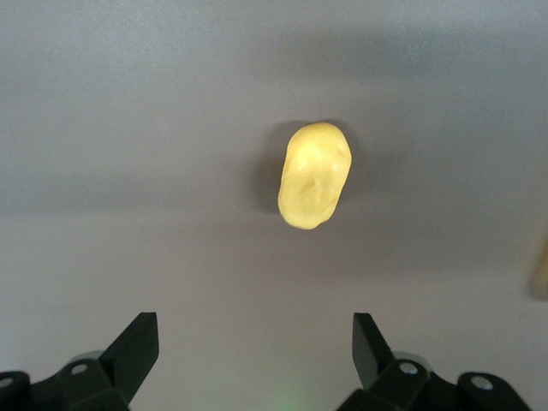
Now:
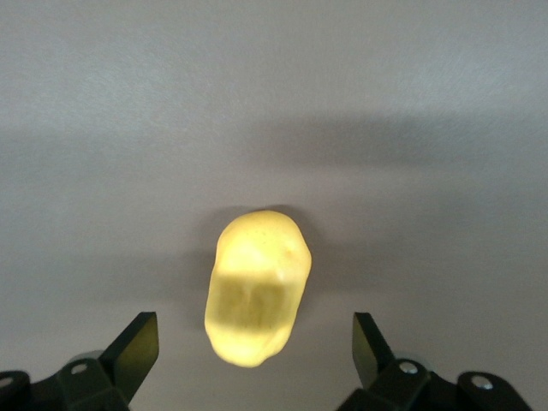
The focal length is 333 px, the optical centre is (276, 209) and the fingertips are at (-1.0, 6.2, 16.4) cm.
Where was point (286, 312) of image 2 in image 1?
[334, 192]
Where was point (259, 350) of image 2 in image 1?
[315, 218]
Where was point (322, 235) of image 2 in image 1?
[359, 141]
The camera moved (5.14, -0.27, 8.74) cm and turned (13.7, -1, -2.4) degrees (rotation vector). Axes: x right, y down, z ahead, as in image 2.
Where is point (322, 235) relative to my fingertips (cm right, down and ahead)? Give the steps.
Match in image 1: (359, 141)
Lens distortion: small
With the camera's turn undone = (359, 141) rotated by (-13.7, 1, 2.4) degrees = (365, 225)
Parallax in x = 365 - 322 = 43 px
Pixels from centre = 365 - 276 = 89 px
Depth = (focal length * move right - pixels from centre * move ahead) / parallax = (333 * 5.14 - 89 * 8.74) / 43 = (1711.62 - 777.86) / 43 = 933.76 / 43 = 21.7 cm
Right of the camera = (x - centre x) * depth / focal length = (322 - 276) * 21.7 / 333 = 3.0 cm
Down from the camera = (y - centre y) * depth / focal length = (235 - 209) * 21.7 / 333 = 1.7 cm
From the fingertips = (right, down, depth) - fingertips = (3.0, 1.7, 21.7) - (-1.0, 6.2, 16.4) = (4.0, -4.5, 5.3) cm
Between the fingers? no
